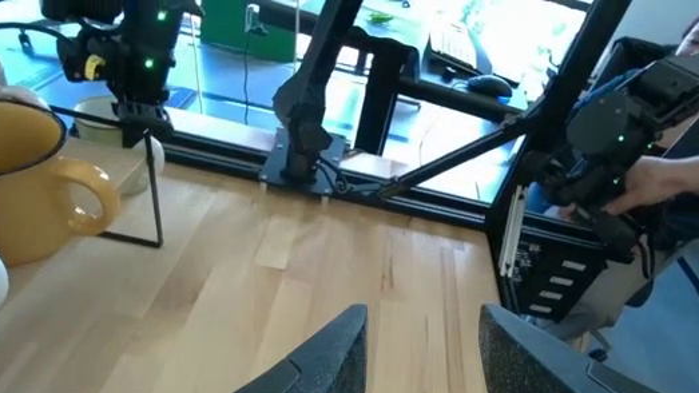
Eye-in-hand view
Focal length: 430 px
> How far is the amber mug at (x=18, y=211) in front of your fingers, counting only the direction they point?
Approximately 218 mm.
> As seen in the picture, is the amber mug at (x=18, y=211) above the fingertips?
Yes.
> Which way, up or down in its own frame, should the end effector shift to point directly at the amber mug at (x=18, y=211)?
Go down.
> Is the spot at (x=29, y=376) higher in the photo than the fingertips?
No.
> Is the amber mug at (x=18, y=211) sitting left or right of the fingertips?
Left, as far as I can tell.
